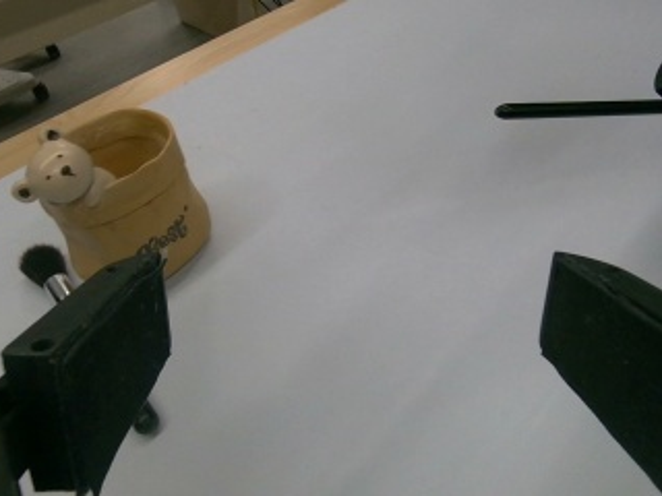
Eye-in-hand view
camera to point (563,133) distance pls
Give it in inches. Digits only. 13.0
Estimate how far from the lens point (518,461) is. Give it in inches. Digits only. 7.5
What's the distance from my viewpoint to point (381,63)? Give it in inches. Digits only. 16.4
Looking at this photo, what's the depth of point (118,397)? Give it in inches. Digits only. 2.9
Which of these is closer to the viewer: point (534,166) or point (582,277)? point (582,277)
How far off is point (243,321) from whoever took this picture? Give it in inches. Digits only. 9.6
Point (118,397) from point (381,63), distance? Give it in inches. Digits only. 15.8
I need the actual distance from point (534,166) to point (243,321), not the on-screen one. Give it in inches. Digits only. 8.6
